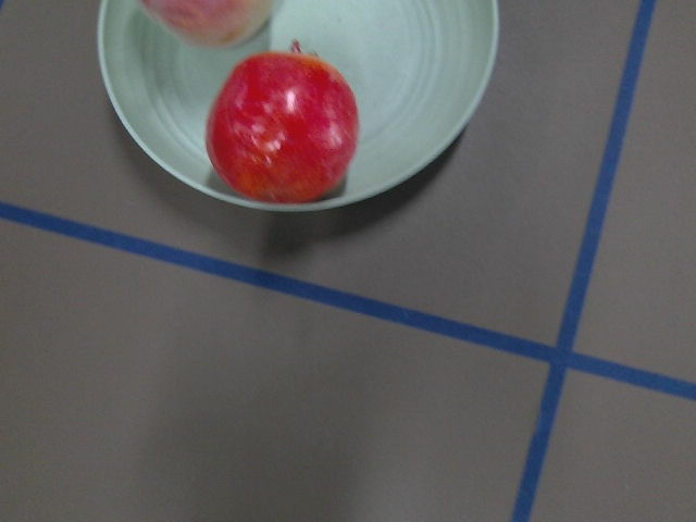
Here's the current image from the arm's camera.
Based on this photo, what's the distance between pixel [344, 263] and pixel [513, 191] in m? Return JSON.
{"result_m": 0.113}
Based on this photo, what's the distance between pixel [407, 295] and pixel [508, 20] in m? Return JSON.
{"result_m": 0.191}
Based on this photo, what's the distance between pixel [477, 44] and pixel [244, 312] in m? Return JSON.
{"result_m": 0.210}
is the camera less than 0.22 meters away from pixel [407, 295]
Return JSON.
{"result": false}
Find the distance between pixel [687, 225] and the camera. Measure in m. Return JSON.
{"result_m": 0.306}
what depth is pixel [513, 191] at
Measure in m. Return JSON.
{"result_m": 0.309}
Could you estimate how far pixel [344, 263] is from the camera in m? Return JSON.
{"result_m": 0.304}
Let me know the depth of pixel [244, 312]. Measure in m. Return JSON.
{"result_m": 0.300}
